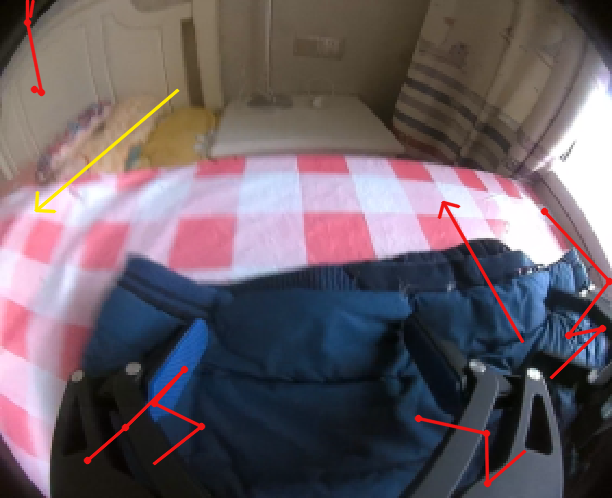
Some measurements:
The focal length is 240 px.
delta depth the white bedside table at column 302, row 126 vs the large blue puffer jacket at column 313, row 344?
around 48.4 cm
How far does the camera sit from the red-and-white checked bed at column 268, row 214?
around 20.3 cm
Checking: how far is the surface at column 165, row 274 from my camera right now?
around 11.9 cm
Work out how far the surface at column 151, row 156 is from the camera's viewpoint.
around 51.1 cm
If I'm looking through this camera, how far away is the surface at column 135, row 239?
around 17.8 cm
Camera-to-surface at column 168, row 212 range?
around 19.8 cm
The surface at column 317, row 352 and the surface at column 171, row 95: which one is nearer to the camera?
the surface at column 317, row 352
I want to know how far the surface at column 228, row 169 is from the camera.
around 23.5 cm
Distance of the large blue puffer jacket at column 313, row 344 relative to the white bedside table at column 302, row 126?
around 61.8 cm
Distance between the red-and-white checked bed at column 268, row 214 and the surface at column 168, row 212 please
around 10.0 cm
